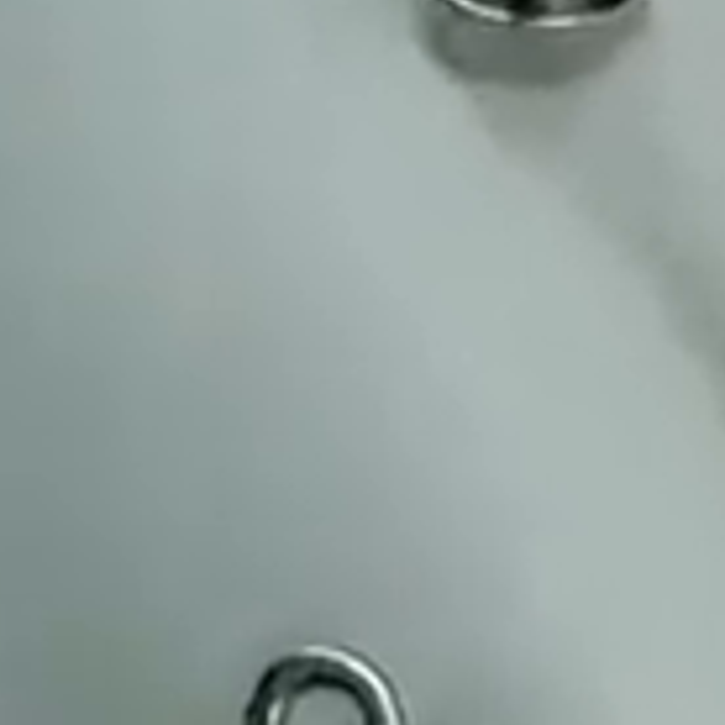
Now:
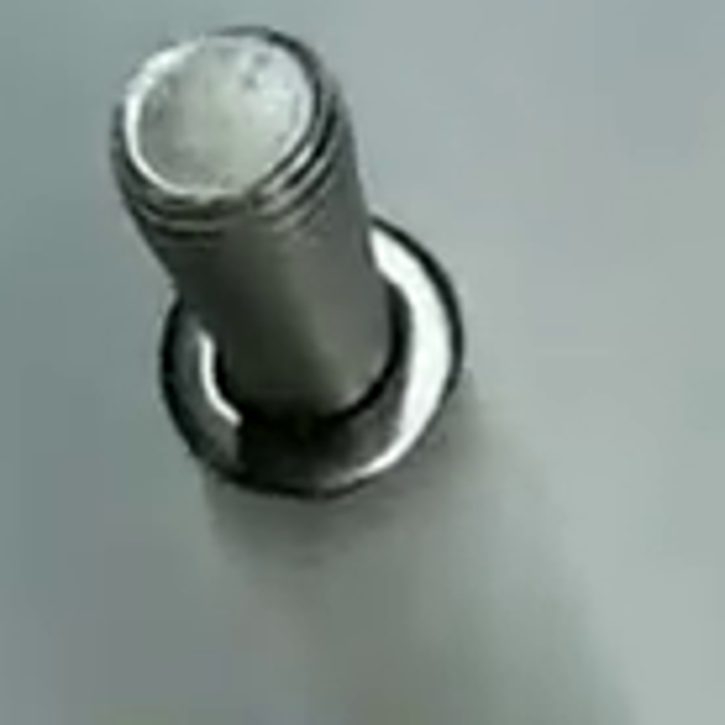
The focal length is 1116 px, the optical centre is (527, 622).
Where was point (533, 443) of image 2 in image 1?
[716, 44]
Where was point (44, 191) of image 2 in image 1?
out of view
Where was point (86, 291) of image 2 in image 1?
out of view
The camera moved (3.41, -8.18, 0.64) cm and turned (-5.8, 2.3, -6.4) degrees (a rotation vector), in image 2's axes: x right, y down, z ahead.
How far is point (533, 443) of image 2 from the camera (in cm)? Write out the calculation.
Match in image 1: (716, 44)
Lens distortion: too large to triangulate
Estimated depth ≈ 14.5 cm
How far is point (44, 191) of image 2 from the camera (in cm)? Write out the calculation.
Match in image 1: out of view, so can't triangulate
Estimated depth ≈ 14.7 cm
